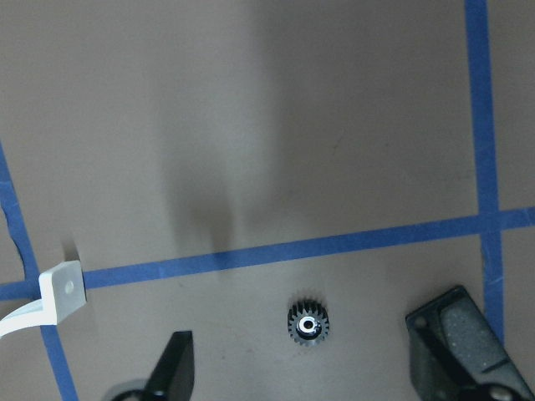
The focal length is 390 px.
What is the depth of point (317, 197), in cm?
19.6
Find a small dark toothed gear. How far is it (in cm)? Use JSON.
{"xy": [307, 315], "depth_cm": 20.2}
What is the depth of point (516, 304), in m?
0.204
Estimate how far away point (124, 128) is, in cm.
19.2
